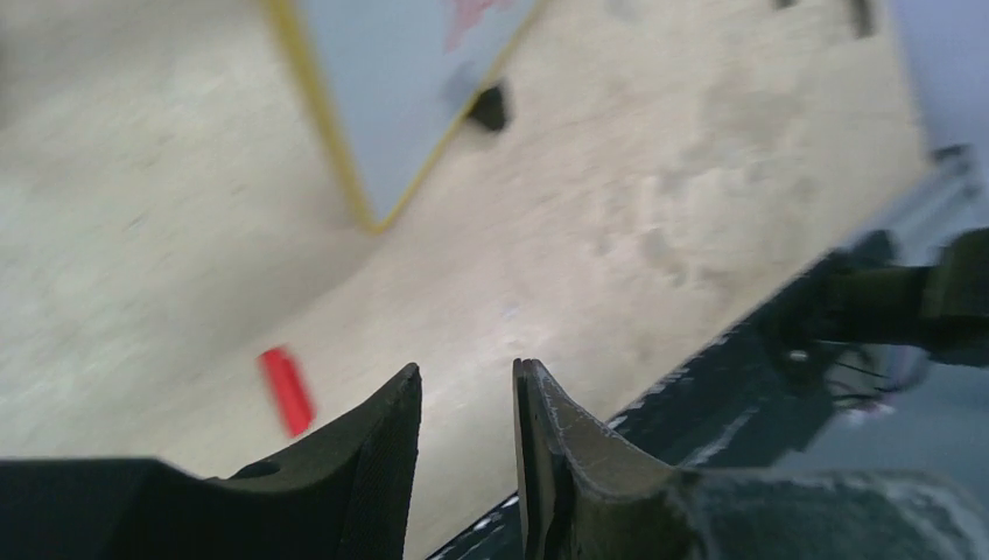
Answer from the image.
Which side of the image has the red marker near (x=276, y=362) in it, left or right?
Left

If I widen the canvas only on the side opposite where the red marker near (x=276, y=362) lies relative to the gripper, do I extend the left or right edge?
Right

